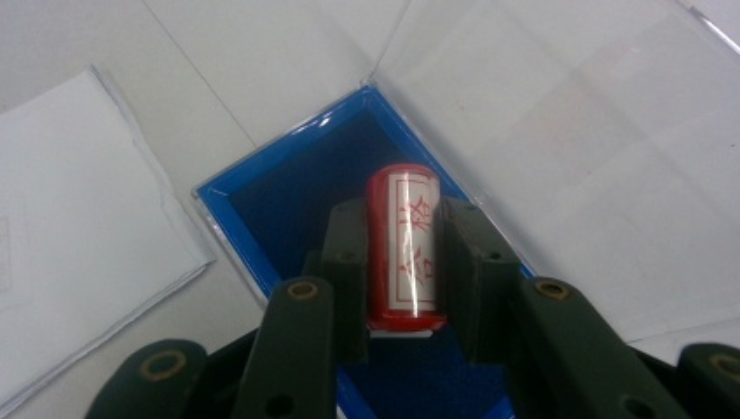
please estimate depth for the blue box near (288, 185)
In centimetres, please.
Approximately 14.3 cm

Say how far the spot at (147, 123) is from the blue box near (288, 185). In centimetres, please.
Approximately 7.5 cm

Camera distance of the spot at (641, 196)? In centimetres, please.
Approximately 16.7 cm

How far are the spot at (576, 226) and the spot at (712, 95) from each other? In centimetres, please.
Approximately 10.6 cm

Please tell me the depth of the spot at (337, 124) as seen from the camera. In centimetres, please.
Approximately 15.2 cm

Range to the spot at (86, 46)? In centimetres, please.
Approximately 17.4 cm

